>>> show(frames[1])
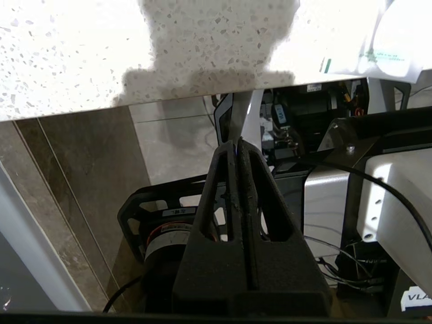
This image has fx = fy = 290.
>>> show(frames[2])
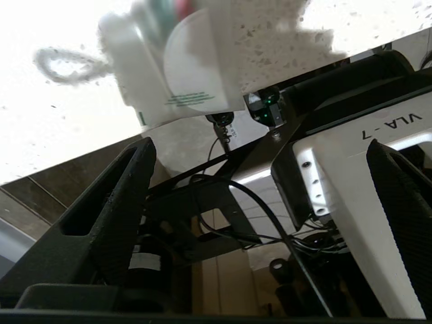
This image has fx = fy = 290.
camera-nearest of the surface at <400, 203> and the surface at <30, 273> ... surface at <30, 273>
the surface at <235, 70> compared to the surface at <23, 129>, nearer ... surface at <235, 70>
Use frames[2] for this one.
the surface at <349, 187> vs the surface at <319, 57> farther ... surface at <349, 187>
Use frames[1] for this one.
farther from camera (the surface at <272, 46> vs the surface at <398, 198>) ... surface at <398, 198>
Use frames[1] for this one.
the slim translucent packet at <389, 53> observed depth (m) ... 0.189
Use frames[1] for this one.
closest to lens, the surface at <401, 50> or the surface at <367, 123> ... surface at <401, 50>
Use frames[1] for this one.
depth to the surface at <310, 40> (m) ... 0.191
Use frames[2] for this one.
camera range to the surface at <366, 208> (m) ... 0.235
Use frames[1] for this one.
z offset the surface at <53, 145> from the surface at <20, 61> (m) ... 0.411
